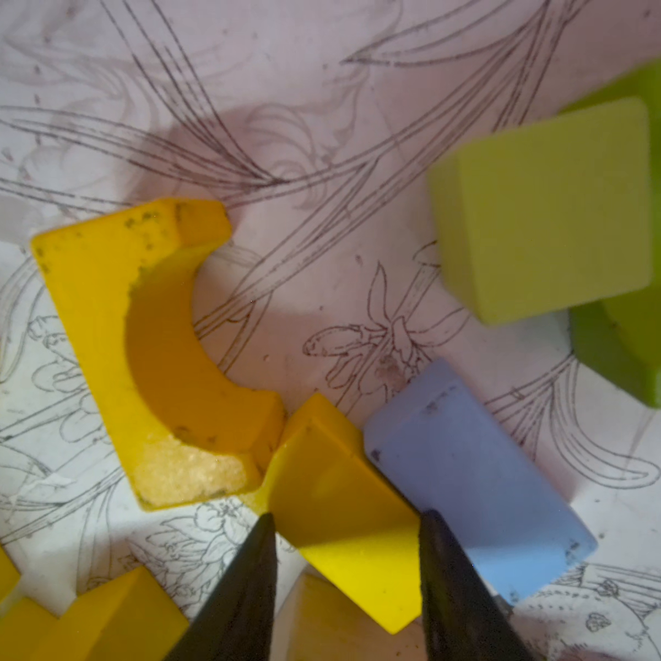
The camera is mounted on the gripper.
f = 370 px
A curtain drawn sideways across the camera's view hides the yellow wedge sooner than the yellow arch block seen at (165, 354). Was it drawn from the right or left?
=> right
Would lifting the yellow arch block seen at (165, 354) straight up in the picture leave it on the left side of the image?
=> yes
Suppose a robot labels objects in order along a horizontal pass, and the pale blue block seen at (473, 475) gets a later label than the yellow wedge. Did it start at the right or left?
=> left
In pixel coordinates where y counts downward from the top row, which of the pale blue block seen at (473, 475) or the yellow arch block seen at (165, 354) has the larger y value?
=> the pale blue block
